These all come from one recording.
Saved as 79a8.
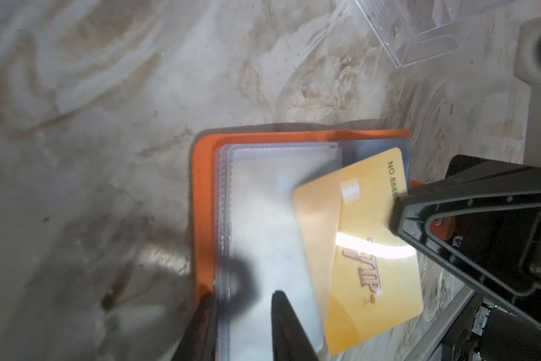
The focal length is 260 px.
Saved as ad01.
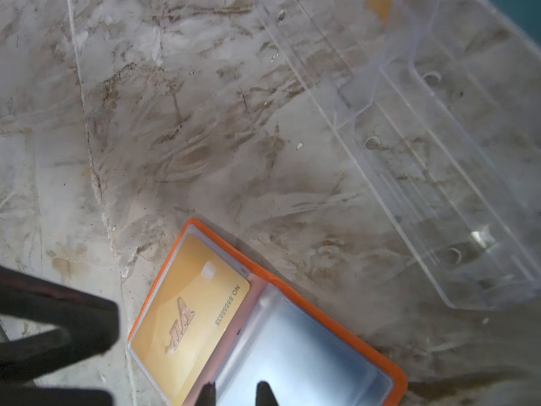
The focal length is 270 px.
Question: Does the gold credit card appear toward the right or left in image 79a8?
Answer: right

